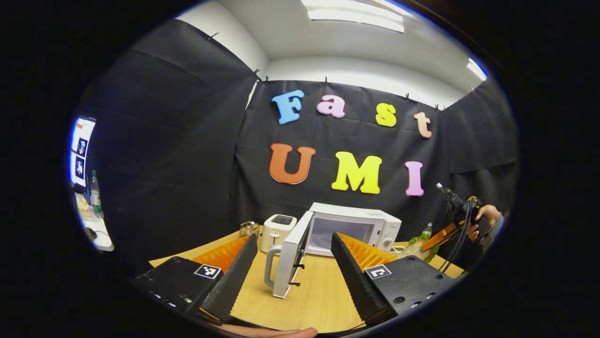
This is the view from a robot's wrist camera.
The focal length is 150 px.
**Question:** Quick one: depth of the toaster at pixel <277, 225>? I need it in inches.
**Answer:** Close to 20.6 inches.

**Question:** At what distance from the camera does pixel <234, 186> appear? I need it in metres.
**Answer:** I'd say 0.974 metres.

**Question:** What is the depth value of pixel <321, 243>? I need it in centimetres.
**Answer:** The depth is 53.4 centimetres.

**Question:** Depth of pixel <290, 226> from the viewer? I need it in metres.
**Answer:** The depth is 0.532 metres.

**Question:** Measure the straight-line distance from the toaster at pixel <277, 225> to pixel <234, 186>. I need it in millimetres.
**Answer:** It comes to 593 millimetres.

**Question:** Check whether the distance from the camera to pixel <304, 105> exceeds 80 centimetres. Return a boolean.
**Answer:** True

